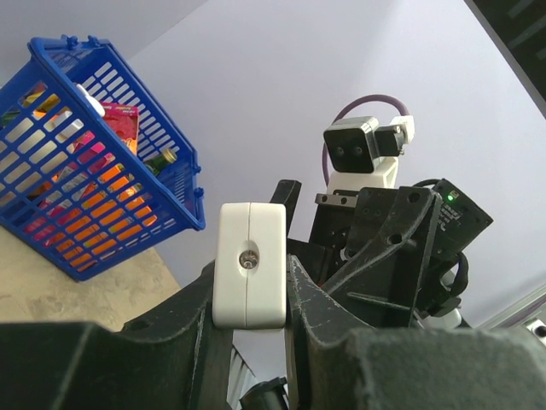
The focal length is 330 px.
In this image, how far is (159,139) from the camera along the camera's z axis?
2.475 feet

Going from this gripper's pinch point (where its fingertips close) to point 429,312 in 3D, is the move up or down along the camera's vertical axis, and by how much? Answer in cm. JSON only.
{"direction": "down", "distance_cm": 8.1}

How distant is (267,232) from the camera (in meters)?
0.092

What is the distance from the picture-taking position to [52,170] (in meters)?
0.399

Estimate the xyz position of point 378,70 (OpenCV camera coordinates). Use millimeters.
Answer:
(237, -326, 785)

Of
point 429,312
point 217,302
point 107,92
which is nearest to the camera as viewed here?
point 217,302

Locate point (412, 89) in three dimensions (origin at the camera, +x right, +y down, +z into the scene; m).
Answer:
(0.317, -0.280, 0.781)

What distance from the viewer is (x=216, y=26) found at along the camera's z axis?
0.805 metres

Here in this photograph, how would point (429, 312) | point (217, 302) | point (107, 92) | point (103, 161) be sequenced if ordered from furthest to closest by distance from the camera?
point (107, 92)
point (103, 161)
point (429, 312)
point (217, 302)

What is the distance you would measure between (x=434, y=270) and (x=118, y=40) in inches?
31.31

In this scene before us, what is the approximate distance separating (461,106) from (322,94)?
12.82 inches

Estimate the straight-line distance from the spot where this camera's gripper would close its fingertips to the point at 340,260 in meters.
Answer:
0.135

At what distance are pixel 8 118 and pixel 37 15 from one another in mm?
325

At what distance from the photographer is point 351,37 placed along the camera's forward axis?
0.787m

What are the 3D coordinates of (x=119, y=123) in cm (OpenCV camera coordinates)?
(-31.9, -16.9, 66.1)

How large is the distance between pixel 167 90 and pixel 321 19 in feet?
1.345

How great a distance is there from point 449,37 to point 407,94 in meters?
0.165

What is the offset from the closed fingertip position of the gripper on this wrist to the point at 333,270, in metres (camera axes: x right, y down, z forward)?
(0.053, 0.026, 0.120)

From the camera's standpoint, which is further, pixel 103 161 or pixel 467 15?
pixel 467 15

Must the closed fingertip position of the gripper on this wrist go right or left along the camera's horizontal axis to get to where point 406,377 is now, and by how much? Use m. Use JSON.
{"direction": "right", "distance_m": 0.020}

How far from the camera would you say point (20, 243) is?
438 mm

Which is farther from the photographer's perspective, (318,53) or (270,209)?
(318,53)

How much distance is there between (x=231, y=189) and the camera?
80.7 centimetres

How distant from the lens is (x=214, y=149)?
0.808 meters

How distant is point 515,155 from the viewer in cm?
77.0

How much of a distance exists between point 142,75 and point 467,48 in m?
0.781
